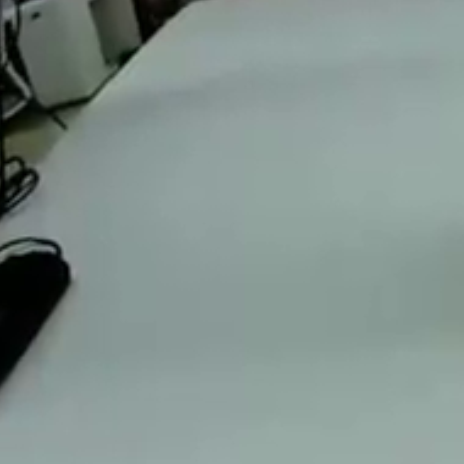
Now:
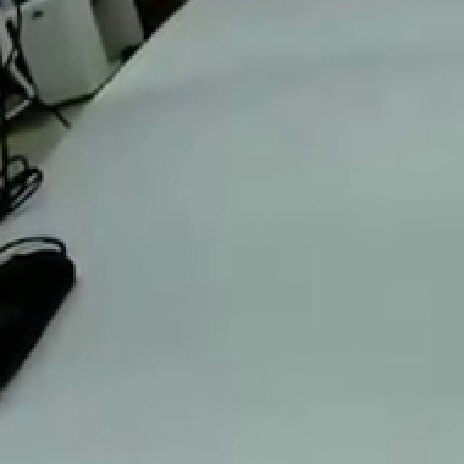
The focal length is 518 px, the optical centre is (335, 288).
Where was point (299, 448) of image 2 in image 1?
[295, 452]
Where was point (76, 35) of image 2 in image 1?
[75, 37]
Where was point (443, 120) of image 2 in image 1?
[441, 129]
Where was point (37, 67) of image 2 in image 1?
[35, 68]
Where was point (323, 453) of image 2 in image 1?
[320, 457]
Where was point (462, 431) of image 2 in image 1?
[459, 436]
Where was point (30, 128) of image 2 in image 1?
[27, 129]
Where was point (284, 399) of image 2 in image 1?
[281, 403]
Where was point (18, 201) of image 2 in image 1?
[13, 202]
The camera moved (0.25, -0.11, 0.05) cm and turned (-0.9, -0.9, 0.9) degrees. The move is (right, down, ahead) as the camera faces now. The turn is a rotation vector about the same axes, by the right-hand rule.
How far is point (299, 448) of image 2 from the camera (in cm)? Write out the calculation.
In image 1: (295, 452)
Lens distortion: too large to triangulate
Depth by eye ≈ 18.4 cm
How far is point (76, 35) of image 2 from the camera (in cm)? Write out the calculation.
In image 1: (75, 37)
Lens distortion: too large to triangulate
Depth by eye ≈ 290.2 cm
